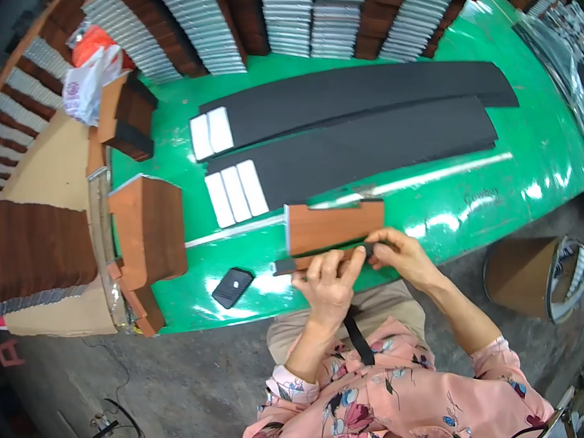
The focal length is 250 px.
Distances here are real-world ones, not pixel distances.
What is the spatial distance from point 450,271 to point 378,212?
3.561ft

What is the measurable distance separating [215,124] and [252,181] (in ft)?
0.445

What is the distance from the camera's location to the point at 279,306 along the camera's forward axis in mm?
385

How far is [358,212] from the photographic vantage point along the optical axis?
14.30 inches

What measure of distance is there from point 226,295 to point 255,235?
110 mm

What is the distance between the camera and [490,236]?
35.7 cm

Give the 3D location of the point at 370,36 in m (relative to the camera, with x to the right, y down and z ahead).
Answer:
(0.140, -0.344, 0.347)

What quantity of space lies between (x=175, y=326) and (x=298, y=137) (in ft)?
1.350

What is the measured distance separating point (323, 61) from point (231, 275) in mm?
436

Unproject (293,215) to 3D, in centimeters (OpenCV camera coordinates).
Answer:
(0.3, -0.5, 36.5)

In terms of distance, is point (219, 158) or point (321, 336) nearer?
point (321, 336)

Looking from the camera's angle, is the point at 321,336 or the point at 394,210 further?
the point at 394,210

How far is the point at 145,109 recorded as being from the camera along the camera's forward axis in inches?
16.33

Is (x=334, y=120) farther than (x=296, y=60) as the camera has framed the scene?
No

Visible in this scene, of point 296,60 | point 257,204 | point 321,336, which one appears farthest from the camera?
point 296,60

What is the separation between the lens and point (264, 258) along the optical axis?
1.295 feet

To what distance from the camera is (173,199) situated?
0.388 m

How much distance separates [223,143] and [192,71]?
0.673 ft

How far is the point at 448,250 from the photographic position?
0.368m

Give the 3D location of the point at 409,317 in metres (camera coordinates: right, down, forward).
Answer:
(0.245, 0.211, 0.445)

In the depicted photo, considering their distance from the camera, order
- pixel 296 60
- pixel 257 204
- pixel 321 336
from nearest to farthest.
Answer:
1. pixel 321 336
2. pixel 257 204
3. pixel 296 60

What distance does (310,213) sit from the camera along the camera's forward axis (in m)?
0.364

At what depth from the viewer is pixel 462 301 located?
278 millimetres
